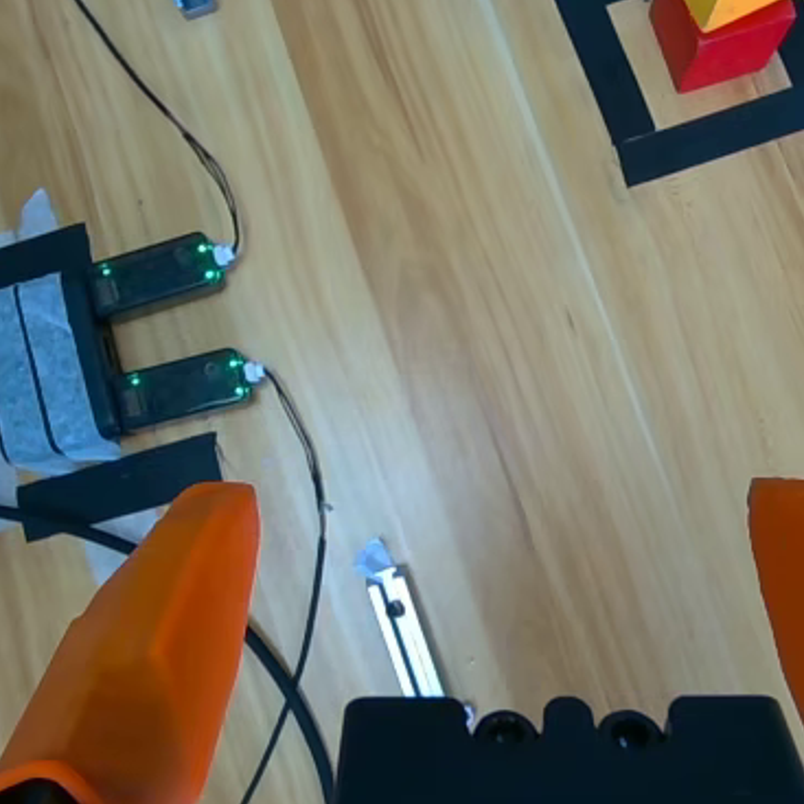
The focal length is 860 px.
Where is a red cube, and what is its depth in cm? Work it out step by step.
Position in the image: (702, 60)
Opposite edges: (653, 25), (772, 55)
Apparent size = sqrt((772 - 653)^2 + (55 - 25)^2) = 123 px
True size: about 5.1 cm
Distance from the camera = focal length * true size / apparent size = 860 * 5.1 / 123 = 35.7 cm
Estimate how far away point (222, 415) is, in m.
0.365
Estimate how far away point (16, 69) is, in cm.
37.9
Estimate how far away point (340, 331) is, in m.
0.367
